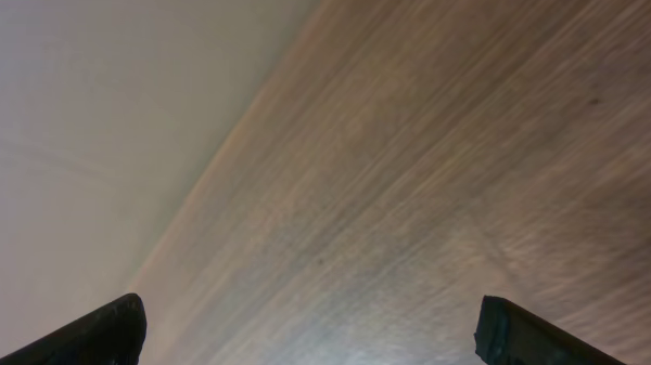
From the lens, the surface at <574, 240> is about 0.137m away.
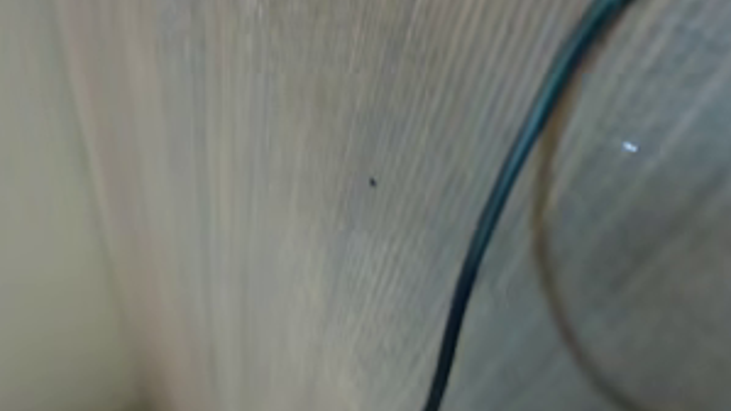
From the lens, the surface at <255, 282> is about 0.351m away.
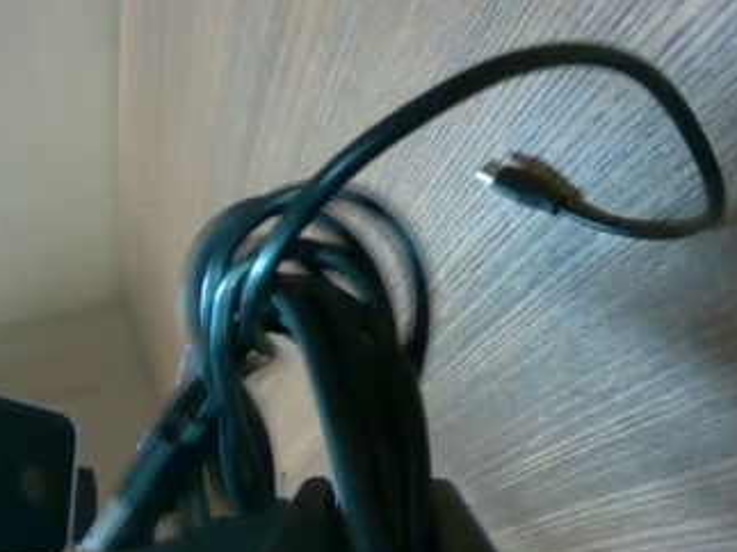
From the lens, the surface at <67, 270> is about 0.918m away.
